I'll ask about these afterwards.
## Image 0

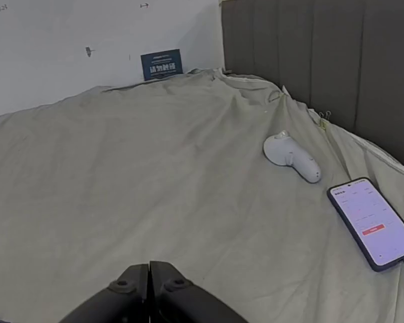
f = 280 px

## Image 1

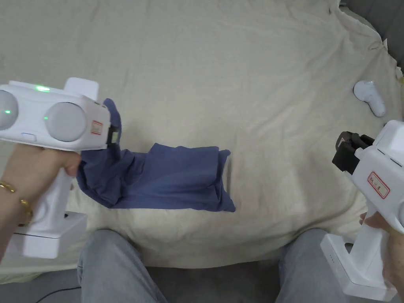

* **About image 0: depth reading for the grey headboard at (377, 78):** 42.9cm
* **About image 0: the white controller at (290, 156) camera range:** 49.2cm
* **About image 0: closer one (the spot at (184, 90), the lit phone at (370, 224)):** the lit phone at (370, 224)
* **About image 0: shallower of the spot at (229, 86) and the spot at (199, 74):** the spot at (229, 86)
